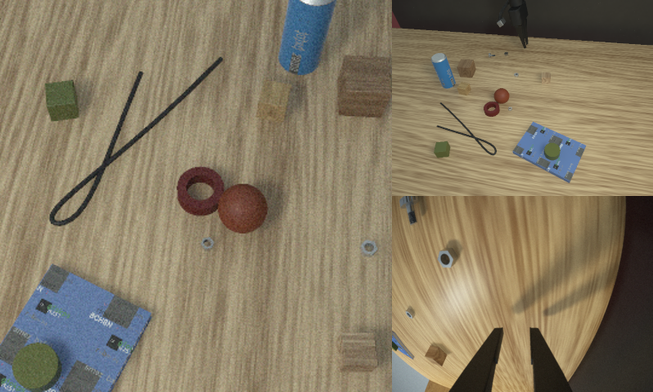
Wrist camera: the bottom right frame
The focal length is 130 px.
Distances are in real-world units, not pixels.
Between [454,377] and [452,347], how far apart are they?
31.9 centimetres

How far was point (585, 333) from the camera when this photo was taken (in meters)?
0.15

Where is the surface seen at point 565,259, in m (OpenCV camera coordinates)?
(0.035, -0.028, 0.098)

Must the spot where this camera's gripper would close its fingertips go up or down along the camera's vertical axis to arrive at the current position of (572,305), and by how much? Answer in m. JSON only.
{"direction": "up", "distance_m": 0.026}

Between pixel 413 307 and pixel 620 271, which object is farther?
pixel 620 271

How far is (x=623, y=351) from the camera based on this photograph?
16.3 cm

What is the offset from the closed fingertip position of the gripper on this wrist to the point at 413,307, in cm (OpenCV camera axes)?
(-17.0, -1.7, 2.5)

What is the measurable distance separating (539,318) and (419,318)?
203mm

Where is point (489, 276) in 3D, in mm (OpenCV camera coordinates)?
(-30, -16, 114)

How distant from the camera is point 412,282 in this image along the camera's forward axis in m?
0.13

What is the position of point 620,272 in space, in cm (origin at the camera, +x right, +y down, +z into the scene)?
(17.8, -3.8, 18.3)

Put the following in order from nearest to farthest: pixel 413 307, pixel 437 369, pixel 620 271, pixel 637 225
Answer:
pixel 637 225 < pixel 413 307 < pixel 620 271 < pixel 437 369

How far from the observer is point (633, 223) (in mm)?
120

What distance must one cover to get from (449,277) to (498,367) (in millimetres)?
208

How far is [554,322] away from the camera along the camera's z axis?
14.1 cm

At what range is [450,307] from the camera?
14.3 cm

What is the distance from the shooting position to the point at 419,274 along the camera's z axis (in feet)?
0.39

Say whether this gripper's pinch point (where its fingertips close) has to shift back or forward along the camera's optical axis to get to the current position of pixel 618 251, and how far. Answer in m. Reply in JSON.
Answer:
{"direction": "back", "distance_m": 0.044}

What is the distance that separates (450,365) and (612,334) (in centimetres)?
42.2

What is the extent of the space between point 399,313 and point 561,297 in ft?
0.98

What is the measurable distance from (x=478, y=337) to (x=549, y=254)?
14.9 cm

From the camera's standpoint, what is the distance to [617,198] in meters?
0.06

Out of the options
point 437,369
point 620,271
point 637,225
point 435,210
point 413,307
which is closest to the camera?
point 435,210

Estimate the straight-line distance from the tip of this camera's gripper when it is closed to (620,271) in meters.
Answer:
0.21

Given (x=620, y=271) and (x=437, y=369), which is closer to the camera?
(x=620, y=271)

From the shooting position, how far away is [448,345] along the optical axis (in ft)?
0.68
